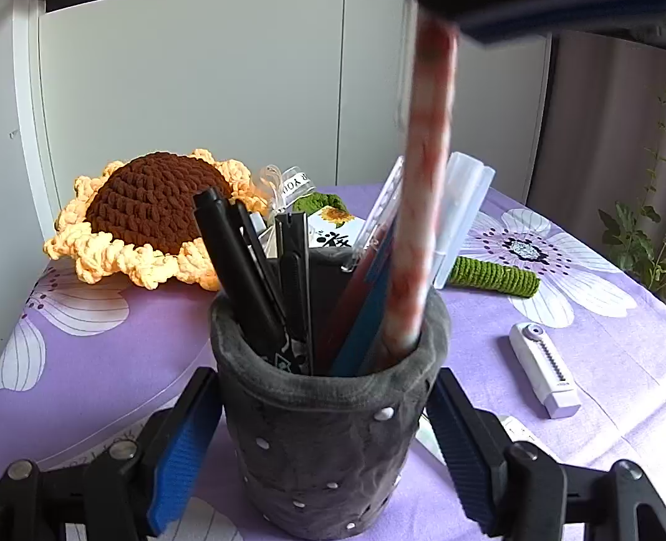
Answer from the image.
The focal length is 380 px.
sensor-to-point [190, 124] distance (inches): 22.2
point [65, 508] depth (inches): 2.2
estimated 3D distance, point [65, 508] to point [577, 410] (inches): 9.4
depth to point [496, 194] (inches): 20.3
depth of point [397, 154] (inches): 28.5
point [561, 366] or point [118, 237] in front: point [561, 366]
